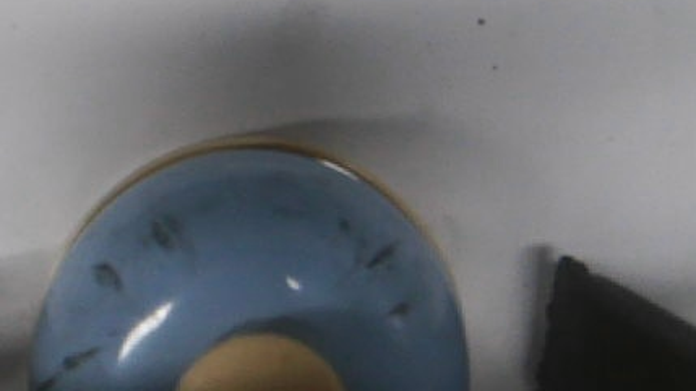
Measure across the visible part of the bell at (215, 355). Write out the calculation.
True span ≈ 5.5 cm
Edges: (33, 355), (466, 355)
Apparent span = 466 − 33 = 433 px
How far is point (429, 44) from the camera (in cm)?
13.2
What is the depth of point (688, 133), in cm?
13.3
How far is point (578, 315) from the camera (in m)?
0.099
